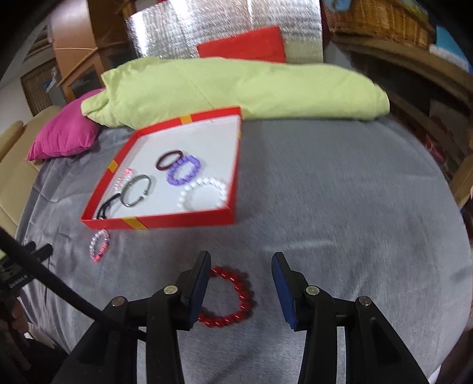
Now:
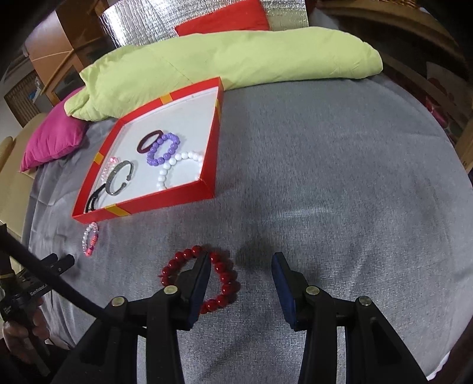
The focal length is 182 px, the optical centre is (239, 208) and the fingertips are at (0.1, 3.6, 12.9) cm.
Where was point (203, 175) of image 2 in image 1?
[229, 204]
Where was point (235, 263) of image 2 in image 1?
[253, 284]
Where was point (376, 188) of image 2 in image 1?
[374, 225]
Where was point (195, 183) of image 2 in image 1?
[219, 210]
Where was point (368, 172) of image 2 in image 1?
[368, 210]
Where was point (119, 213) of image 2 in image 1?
[135, 225]
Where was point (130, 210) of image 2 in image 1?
[147, 225]
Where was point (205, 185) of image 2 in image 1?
[230, 213]
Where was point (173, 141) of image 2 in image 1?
[194, 164]
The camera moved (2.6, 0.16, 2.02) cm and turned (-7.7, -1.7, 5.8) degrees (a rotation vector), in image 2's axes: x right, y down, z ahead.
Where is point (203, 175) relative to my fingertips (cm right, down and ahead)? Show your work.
Match in image 1: (229, 204)
Lens distortion: small
Without the rotation = (229, 204) rotated by (7.7, 1.7, -5.8) degrees = (233, 180)
Disparity in x = 233 - 203 = 30 px
Pixels from centre = 233 - 239 = -6 px
Depth = (focal length * move right - pixels from centre * move ahead) / disparity = (182 * 2.6 - (-6) * 2.02) / 30 = (473.2 - (-12.12)) / 30 = 485.32 / 30 = 16.2 cm
Right of the camera = (x - centre x) * depth / focal length = (203 - 239) * 16.2 / 182 = -3.2 cm
Down from the camera = (y - centre y) * depth / focal length = (175 - 208) * 16.2 / 182 = -2.9 cm
From the fingertips = (right, down, depth) - fingertips = (-3.2, -2.9, 16.2) - (0.1, 3.6, 12.9) = (-3.3, -6.5, 3.3) cm
Would the fingertips close on that exact spot? no
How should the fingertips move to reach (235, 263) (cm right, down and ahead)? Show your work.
Match in image 1: (253, 284)
Lens distortion: small
Without the rotation = (253, 284) rotated by (7.7, 1.7, -5.8) degrees = (264, 255)
Disparity in x = 264 - 235 = 29 px
Pixels from centre = 264 - 239 = 25 px
Depth = (focal length * move right - pixels from centre * move ahead) / disparity = (182 * 2.6 - 25 * 2.02) / 29 = (473.2 - 50.5) / 29 = 422.7 / 29 = 14.6 cm
Right of the camera ≈ -0.3 cm
Down from the camera ≈ 4.6 cm
From the fingertips = (right, down, depth) - fingertips = (-0.3, 4.6, 14.6) - (0.1, 3.6, 12.9) = (-0.4, 1.0, 1.7) cm
Would the fingertips close on that exact spot? maybe
